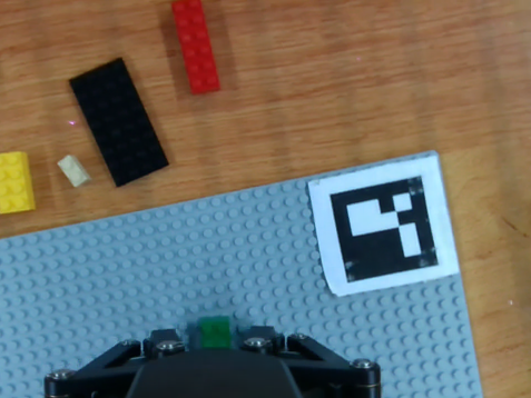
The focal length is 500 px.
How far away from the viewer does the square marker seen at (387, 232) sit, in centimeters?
~27.6 cm
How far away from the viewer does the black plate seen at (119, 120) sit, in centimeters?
~27.5 cm
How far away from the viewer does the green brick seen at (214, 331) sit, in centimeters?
~27.1 cm
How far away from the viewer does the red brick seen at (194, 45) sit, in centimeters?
~26.6 cm
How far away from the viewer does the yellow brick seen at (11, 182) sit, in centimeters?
~27.2 cm
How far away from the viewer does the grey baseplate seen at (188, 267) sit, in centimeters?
~27.9 cm
